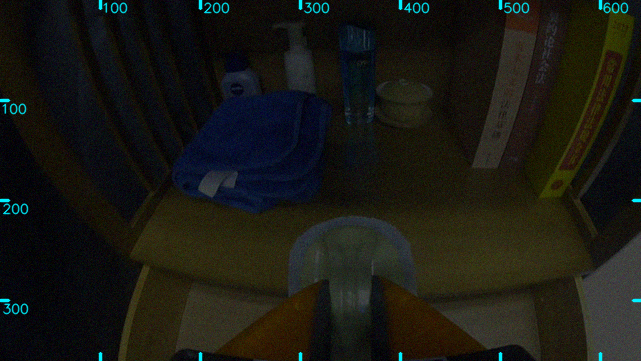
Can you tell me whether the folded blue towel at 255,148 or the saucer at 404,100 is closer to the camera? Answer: folded blue towel
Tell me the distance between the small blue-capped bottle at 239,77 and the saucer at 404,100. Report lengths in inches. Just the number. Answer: 10.5
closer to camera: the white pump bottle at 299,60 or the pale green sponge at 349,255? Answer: pale green sponge
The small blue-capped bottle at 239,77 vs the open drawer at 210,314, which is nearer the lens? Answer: open drawer
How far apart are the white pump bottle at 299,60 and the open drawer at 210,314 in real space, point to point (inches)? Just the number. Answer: 18.0
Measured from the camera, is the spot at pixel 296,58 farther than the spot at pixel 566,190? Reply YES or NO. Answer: YES
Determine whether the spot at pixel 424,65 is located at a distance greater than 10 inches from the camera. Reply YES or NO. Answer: YES
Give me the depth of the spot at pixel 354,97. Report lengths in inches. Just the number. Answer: 17.2
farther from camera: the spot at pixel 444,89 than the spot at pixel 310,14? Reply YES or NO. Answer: YES
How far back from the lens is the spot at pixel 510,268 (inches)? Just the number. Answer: 9.7
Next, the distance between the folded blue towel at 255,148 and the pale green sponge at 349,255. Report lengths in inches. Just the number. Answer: 9.1
